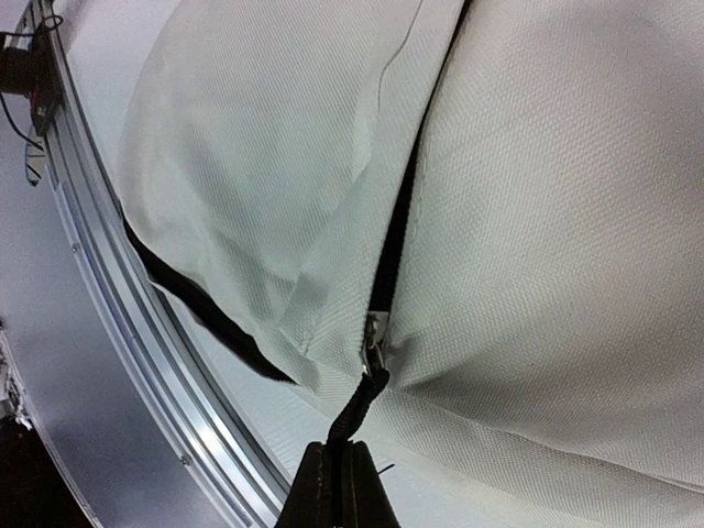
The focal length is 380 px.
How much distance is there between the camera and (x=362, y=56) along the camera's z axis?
11.7cm

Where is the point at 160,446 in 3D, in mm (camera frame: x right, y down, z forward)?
(-183, 180, 317)

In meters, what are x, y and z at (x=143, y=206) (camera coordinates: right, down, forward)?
(-0.106, -0.031, 0.179)

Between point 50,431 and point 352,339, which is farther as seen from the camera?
point 50,431

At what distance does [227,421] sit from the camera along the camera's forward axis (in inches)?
10.88

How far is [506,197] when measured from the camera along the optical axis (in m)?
0.078

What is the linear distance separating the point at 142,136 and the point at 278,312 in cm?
13.3

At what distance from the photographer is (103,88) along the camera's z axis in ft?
1.024

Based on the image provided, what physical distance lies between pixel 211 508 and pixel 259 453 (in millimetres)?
107

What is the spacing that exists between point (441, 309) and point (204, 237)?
0.105m

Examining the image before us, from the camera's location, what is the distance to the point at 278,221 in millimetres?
134

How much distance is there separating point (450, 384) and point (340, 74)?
0.105 meters

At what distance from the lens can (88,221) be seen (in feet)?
1.060

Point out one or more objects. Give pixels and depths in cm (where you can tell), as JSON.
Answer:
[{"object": "metal slider", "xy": [376, 334]}, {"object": "bag", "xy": [237, 231], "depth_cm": 14.1}, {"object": "black zipper pull cord", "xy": [356, 407]}]

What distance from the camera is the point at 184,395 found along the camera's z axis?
0.947ft

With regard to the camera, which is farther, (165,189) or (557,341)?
(165,189)

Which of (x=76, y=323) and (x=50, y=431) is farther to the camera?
(x=50, y=431)

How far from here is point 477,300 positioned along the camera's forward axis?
0.269ft
